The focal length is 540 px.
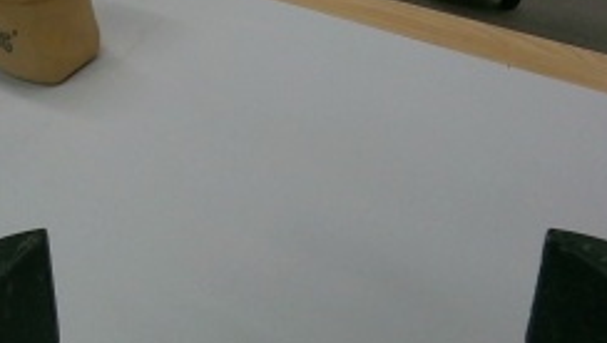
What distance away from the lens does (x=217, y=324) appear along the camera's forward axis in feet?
0.74

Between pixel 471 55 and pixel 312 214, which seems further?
pixel 471 55

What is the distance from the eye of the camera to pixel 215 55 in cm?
38.6

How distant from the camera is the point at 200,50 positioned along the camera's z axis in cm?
39.0

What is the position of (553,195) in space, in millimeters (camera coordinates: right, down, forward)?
(133, 14, 306)

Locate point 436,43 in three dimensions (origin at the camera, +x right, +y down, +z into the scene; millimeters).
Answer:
(104, -101, 456)

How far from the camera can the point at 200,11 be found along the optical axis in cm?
43.3

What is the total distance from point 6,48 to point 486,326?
31.5 cm

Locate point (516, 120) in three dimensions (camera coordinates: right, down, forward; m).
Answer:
(0.130, -0.030, 0.353)

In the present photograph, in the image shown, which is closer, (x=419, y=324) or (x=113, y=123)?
(x=419, y=324)

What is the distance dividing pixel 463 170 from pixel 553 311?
8.80 inches

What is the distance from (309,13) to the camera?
44.0cm

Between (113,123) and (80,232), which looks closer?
(80,232)

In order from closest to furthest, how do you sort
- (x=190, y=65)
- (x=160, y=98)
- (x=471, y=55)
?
1. (x=160, y=98)
2. (x=190, y=65)
3. (x=471, y=55)

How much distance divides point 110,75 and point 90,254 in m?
0.16

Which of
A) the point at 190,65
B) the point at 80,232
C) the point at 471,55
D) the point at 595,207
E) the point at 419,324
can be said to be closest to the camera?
the point at 419,324

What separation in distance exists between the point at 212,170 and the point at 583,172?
0.21 metres

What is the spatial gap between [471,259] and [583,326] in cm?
17.9

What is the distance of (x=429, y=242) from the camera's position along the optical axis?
0.897 ft

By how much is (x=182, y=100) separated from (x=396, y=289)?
183mm

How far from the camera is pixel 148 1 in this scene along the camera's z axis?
17.41 inches

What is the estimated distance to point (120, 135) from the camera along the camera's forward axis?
315mm

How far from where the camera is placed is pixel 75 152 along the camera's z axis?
30.1 centimetres
